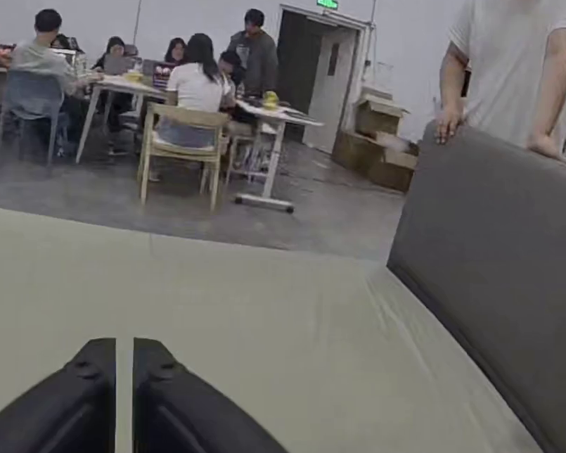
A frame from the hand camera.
the point at (349, 47) camera distance = 624 cm
the point at (327, 46) camera distance = 643 cm
the point at (450, 134) camera distance = 120 cm
